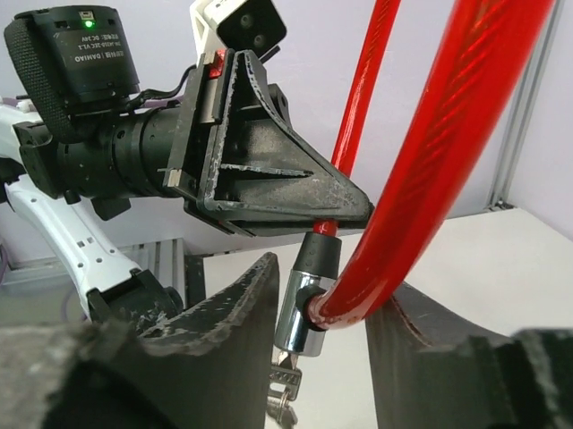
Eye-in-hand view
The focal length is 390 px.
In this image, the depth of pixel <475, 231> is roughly seven hundred forty-eight millimetres.
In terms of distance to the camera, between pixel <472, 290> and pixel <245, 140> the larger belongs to pixel <472, 290>.
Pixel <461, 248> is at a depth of six hundred ninety-eight millimetres.
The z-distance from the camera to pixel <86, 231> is four hundred fifty-two millimetres.
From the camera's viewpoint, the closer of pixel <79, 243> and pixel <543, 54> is pixel <79, 243>.
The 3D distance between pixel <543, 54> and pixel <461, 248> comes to four hundred twenty millimetres.
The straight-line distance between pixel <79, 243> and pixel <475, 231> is six hundred eighty-two millimetres.
